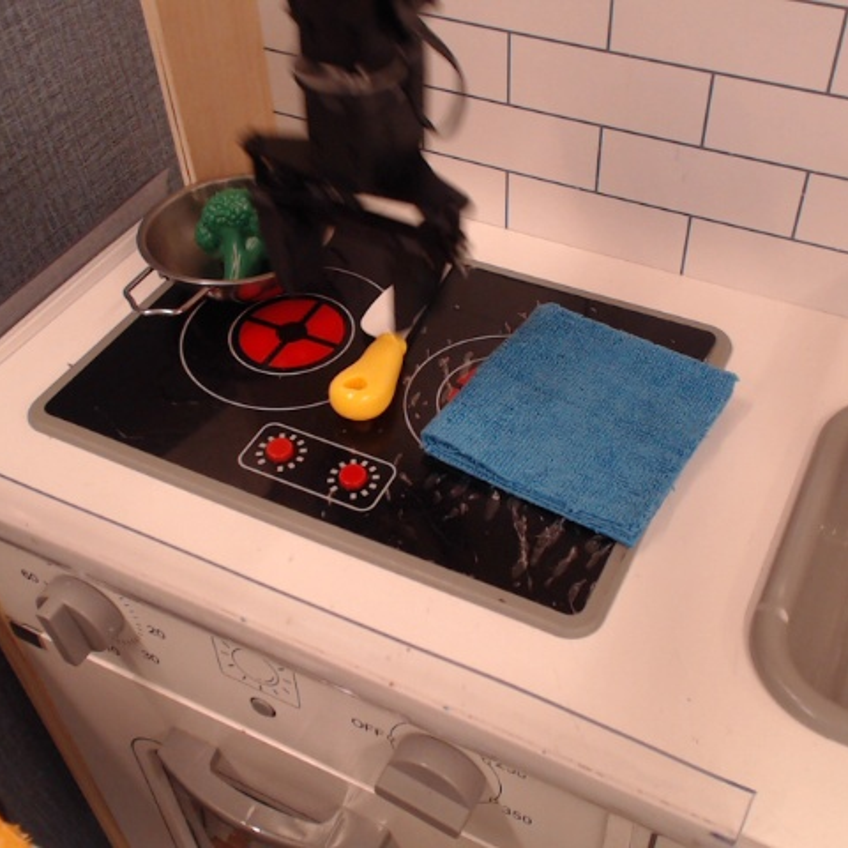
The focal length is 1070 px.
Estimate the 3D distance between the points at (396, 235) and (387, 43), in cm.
7.4
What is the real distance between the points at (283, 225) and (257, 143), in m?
0.03
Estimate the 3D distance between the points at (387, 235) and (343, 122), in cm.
5.1
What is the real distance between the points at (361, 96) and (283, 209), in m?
0.07
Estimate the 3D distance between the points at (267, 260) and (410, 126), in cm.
8.6
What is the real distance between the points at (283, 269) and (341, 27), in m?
0.12
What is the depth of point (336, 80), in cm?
37.9
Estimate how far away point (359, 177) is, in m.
0.41
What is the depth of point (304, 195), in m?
0.44
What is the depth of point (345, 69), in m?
0.38
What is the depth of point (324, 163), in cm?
41.3
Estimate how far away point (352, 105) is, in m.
0.39
